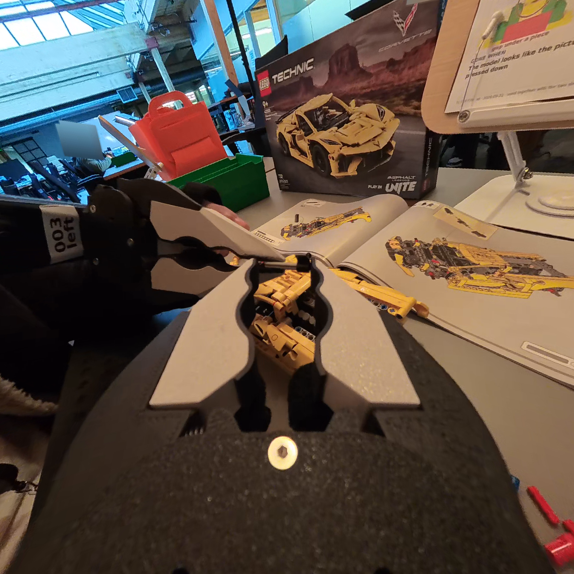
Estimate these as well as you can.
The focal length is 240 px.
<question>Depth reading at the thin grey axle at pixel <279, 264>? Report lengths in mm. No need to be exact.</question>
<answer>151 mm</answer>
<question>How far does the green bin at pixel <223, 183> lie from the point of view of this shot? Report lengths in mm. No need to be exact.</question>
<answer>600 mm</answer>
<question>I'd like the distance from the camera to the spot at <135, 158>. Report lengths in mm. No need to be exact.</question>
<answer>3023 mm</answer>
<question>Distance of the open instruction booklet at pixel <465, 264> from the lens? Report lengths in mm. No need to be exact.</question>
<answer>282 mm</answer>
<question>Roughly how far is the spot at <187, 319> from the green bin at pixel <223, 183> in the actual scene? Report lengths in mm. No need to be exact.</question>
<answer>590 mm</answer>
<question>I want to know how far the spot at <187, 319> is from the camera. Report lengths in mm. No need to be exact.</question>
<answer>90 mm</answer>
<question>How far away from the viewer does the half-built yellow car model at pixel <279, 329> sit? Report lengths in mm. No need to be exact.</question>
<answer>227 mm</answer>
